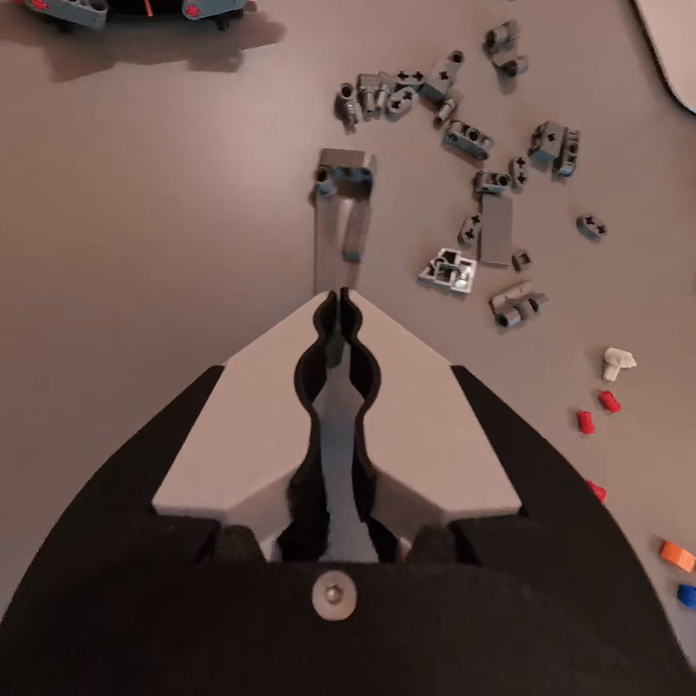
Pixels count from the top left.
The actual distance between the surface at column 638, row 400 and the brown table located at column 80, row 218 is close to 261 millimeters.
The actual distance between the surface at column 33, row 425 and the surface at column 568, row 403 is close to 221 millimeters.
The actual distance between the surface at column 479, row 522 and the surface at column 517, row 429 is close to 24 millimeters.
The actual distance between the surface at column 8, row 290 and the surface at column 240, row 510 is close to 131 millimeters.
